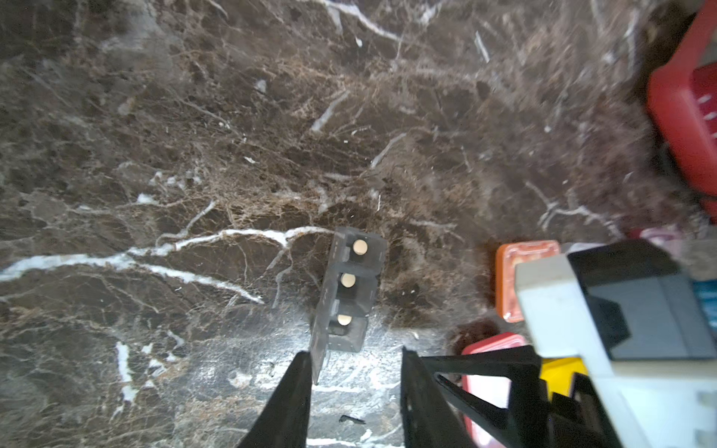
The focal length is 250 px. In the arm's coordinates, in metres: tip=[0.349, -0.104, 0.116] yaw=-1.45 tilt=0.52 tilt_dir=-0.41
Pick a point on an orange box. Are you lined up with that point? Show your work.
Orange box: at (519, 252)
Spot straight below the gripper: (317, 288)
Error right in the picture ≈ 0.184 m
Error up in the picture ≈ 0.022 m
Picture right, in the arm's axes = (cos(yaw), sin(yaw)) = (cos(-1.45), sin(-1.45)) = (0.121, -0.993)
Picture up, in the arm's axes = (-sin(yaw), cos(yaw)) = (0.993, 0.121)
Move = error right × picture right + error up × picture up = 0.184 × (0.121, -0.993) + 0.022 × (0.993, 0.121) = (0.044, -0.180) m
Target = tip + move = (0.349, -0.104) + (0.044, -0.180) = (0.393, -0.284) m
Distance to move = √(0.044² + (-0.180)²) = 0.185 m
Lined up (within 0.02 m)? 0.185 ≥ 0.02, so no
